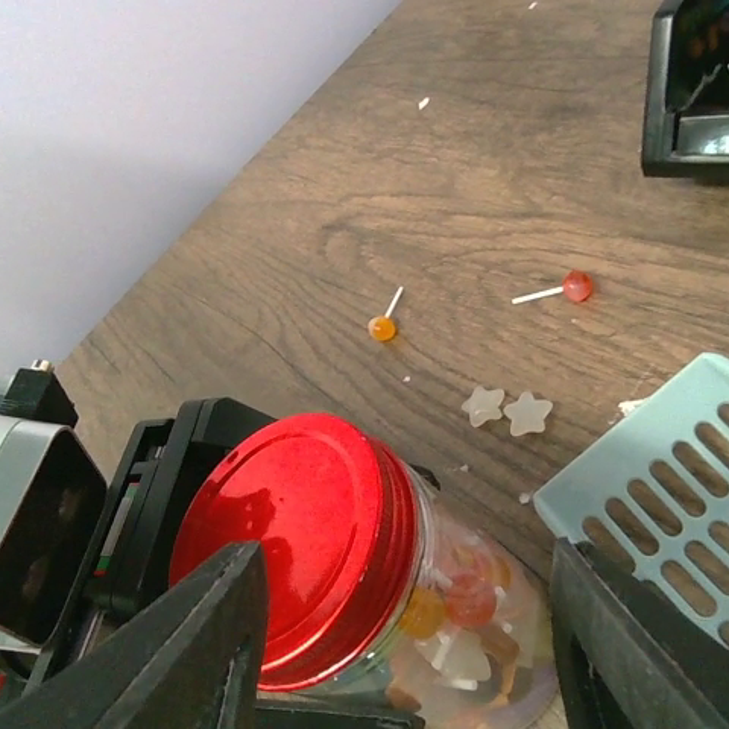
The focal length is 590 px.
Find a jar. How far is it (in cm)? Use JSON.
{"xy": [403, 608], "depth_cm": 12.8}
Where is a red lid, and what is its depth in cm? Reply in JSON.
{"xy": [312, 489], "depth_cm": 13.8}
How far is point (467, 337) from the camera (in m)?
0.316
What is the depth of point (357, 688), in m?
0.135
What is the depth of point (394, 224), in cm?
41.1
